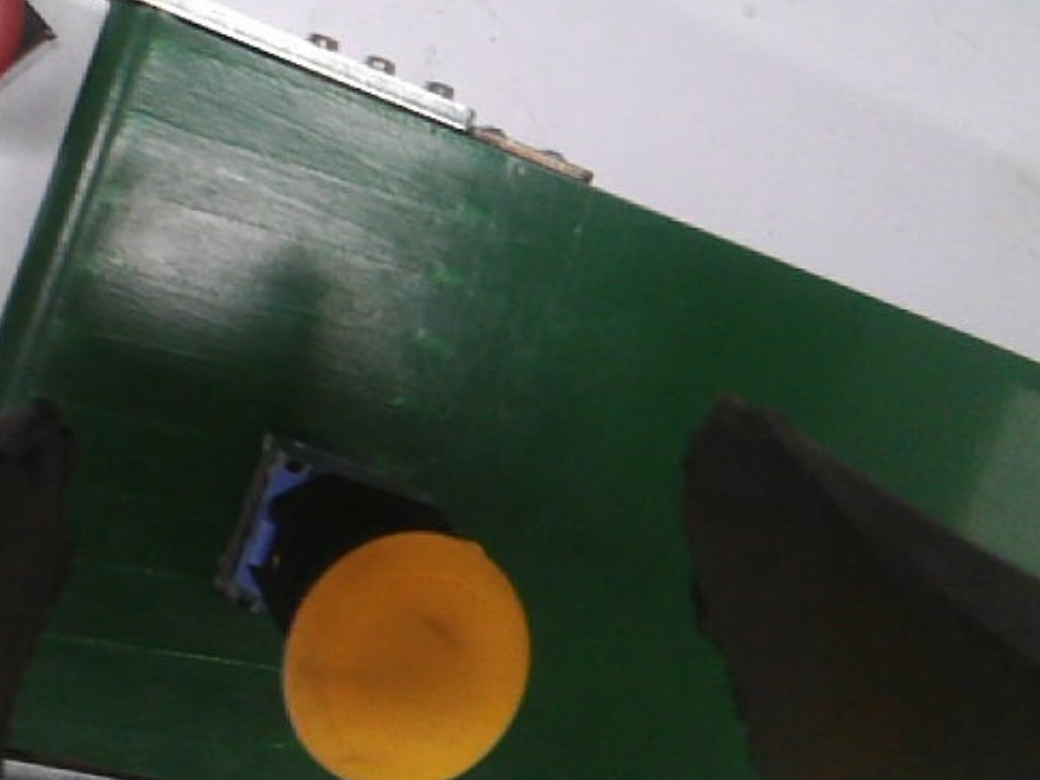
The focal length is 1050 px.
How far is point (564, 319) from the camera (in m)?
0.240
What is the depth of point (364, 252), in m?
0.227
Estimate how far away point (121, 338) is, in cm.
21.3
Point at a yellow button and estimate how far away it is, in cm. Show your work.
Location: (407, 650)
Opposite edges: (284, 662), (529, 662)
Apparent span = 529 − 284 = 245 px
Actual span ≈ 3.6 cm
Depth = focal length × actual span / apparent span = 1050 × 3.6 / 245 = 15.4 cm
